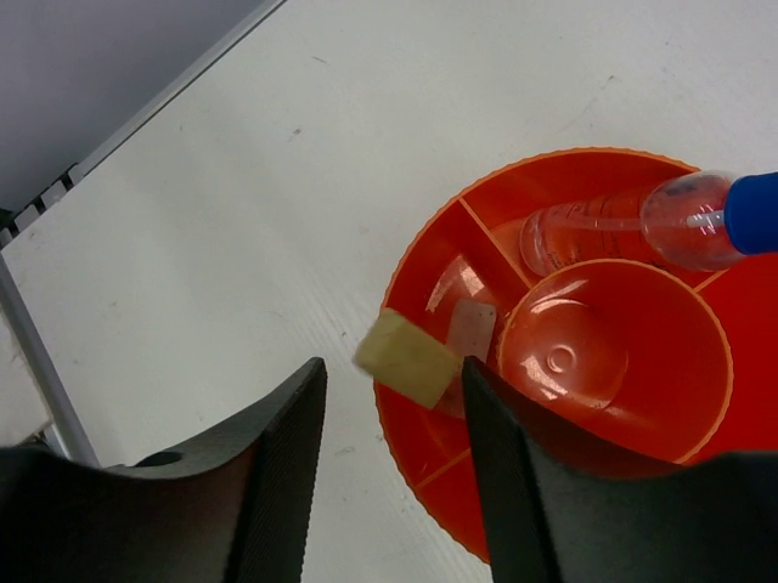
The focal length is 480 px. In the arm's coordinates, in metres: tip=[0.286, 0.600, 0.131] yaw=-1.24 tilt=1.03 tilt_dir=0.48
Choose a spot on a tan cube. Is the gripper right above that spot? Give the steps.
Tan cube: at (410, 358)
Spot straight below the gripper: (405, 357)
Error right in the image ≈ 0.001 m
Error up in the image ≈ 0.000 m
Image right, in the arm's axes = (cos(yaw), sin(yaw)) = (cos(-1.24), sin(-1.24)) = (0.325, -0.946)
Image up, in the arm's axes = (-sin(yaw), cos(yaw)) = (0.946, 0.325)
Move = error right * image right + error up * image up = 0.001 * (0.325, -0.946) + 0.000 * (0.946, 0.325) = (0.000, -0.001) m
Target = tip + move = (0.286, 0.600) + (0.000, -0.001) = (0.286, 0.599) m
Distance to move = sqrt(0.000^2 + (-0.001)^2) = 0.001 m
Lined up (within 0.02 m)? 0.001 < 0.02, so yes
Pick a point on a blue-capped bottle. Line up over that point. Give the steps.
Blue-capped bottle: at (632, 225)
Spot straight below the gripper: (405, 357)
Error right in the image ≈ 0.076 m
Error up in the image ≈ 0.043 m
Image right, in the arm's axes = (cos(yaw), sin(yaw)) = (cos(-1.24), sin(-1.24)) = (0.325, -0.946)
Image up, in the arm's axes = (-sin(yaw), cos(yaw)) = (0.946, 0.325)
Move = error right * image right + error up * image up = 0.076 * (0.325, -0.946) + 0.043 * (0.946, 0.325) = (0.065, -0.058) m
Target = tip + move = (0.286, 0.600) + (0.065, -0.058) = (0.351, 0.542) m
Distance to move = sqrt(0.065^2 + (-0.058)^2) = 0.087 m
Already lined up (within 0.02 m)? 0.087 >= 0.02, so no
